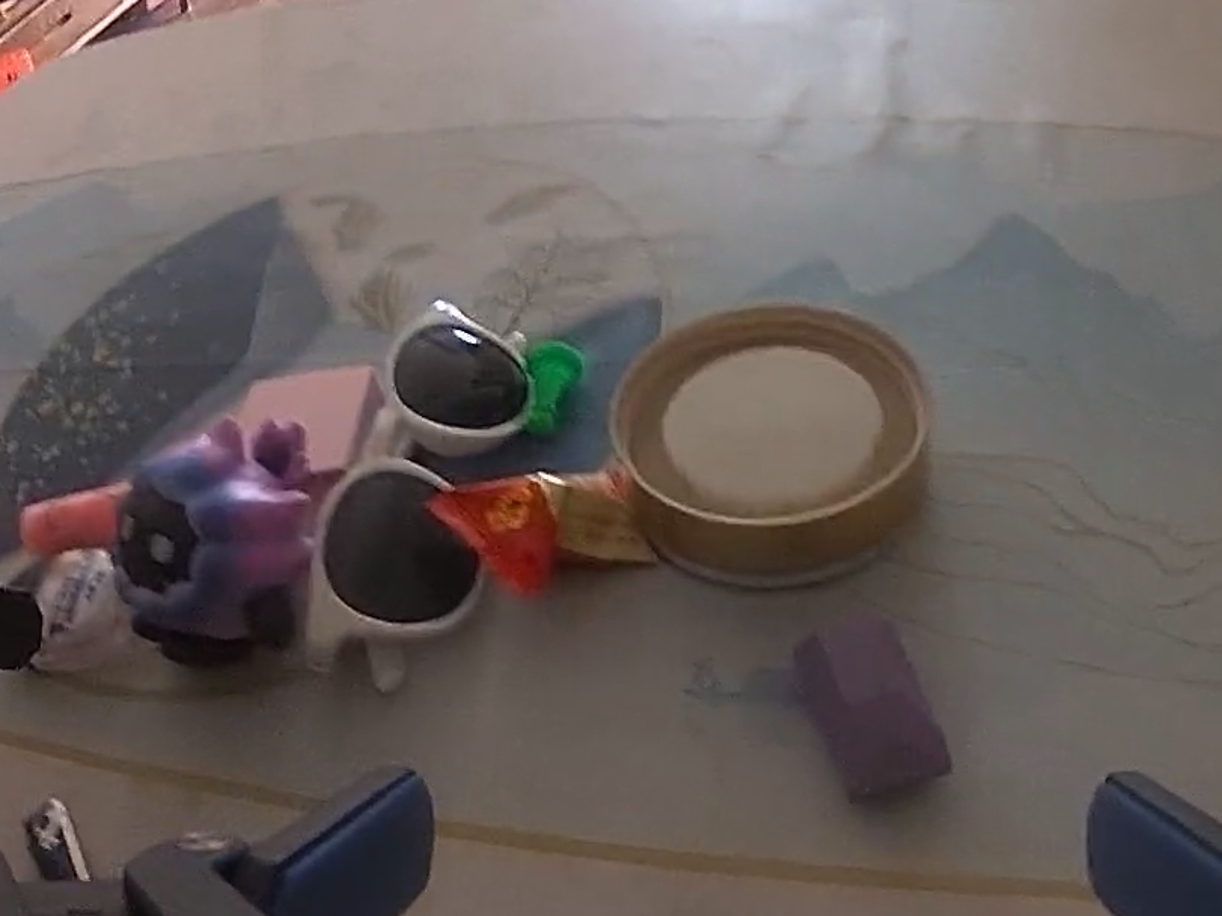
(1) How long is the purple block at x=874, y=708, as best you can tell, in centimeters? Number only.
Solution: 4.0
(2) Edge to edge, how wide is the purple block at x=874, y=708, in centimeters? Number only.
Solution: 2.4
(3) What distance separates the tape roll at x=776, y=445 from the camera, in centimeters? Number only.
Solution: 26.6
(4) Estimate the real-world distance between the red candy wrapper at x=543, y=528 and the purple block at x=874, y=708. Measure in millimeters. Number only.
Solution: 86
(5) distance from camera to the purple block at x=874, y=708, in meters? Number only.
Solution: 0.221
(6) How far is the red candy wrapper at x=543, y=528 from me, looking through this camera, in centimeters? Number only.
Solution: 25.2
